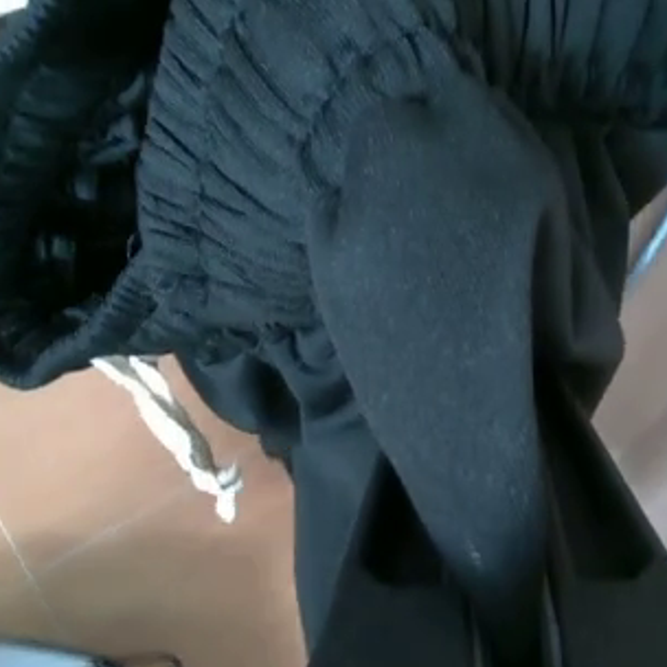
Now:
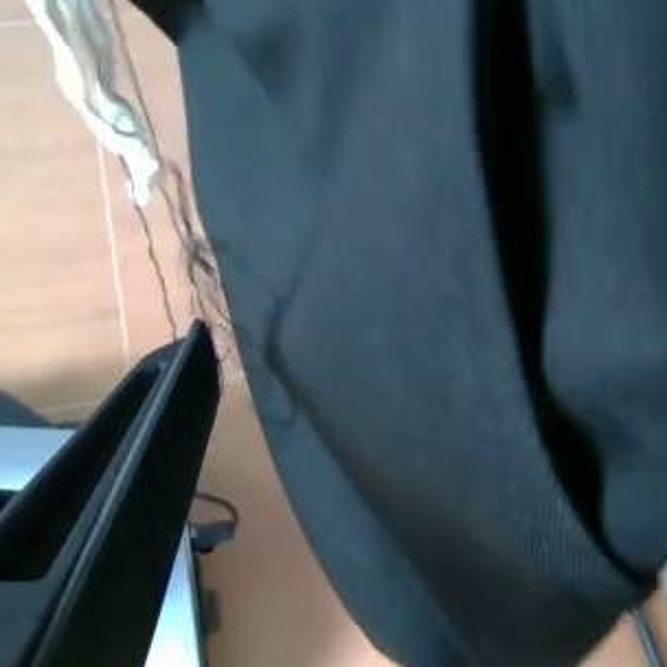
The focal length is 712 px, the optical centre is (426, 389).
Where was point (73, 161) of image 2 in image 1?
out of view
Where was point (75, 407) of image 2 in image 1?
out of view
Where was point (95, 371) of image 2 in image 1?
out of view
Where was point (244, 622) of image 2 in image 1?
out of view
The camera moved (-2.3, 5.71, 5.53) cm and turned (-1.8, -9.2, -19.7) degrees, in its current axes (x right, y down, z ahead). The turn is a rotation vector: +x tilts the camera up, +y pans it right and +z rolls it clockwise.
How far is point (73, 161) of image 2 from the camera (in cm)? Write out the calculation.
Match in image 1: out of view, so can't triangulate
Estimated depth ≈ 127.8 cm
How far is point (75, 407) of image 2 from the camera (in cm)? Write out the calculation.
Match in image 1: out of view, so can't triangulate
Estimated depth ≈ 111.9 cm
